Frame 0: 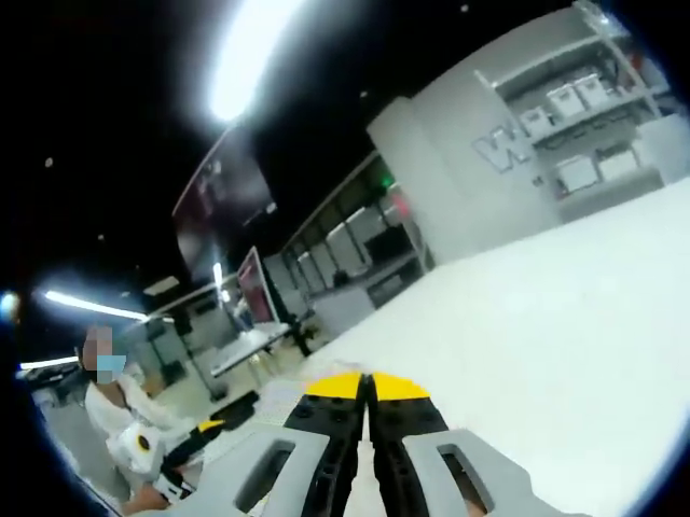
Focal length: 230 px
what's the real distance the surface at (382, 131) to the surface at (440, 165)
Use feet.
~3.2ft.

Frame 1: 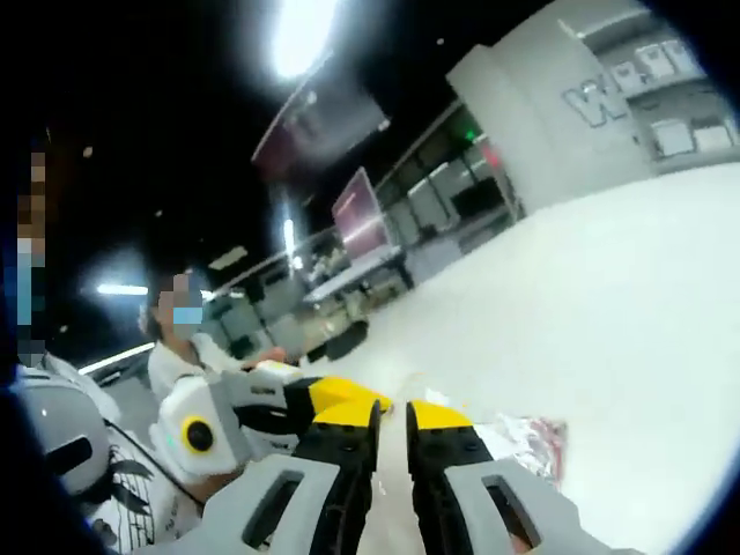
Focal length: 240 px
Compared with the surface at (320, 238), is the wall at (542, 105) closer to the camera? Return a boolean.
True

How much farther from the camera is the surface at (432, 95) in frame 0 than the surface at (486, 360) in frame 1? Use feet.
6.4ft.

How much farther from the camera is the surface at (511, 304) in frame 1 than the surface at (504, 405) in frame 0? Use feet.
0.4ft.

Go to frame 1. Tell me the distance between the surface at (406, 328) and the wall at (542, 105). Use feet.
~9.3ft.

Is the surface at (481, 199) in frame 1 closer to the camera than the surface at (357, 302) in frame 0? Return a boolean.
False

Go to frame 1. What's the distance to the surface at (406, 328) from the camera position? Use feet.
~1.5ft.

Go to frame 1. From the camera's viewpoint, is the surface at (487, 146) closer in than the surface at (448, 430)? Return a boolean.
False

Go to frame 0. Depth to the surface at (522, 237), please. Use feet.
~7.1ft.

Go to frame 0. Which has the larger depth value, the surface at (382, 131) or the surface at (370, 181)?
The surface at (370, 181).

